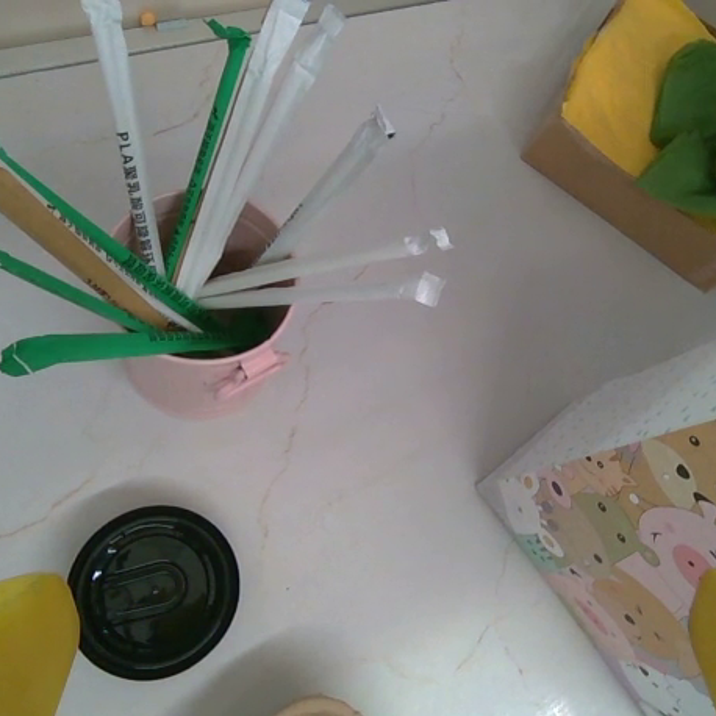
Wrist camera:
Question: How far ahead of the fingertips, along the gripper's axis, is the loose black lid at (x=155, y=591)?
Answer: 7.4 inches

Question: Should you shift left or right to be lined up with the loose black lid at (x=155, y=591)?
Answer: Left

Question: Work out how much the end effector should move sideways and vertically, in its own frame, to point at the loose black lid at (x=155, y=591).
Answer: Left: 4.9 inches, down: 7.4 inches

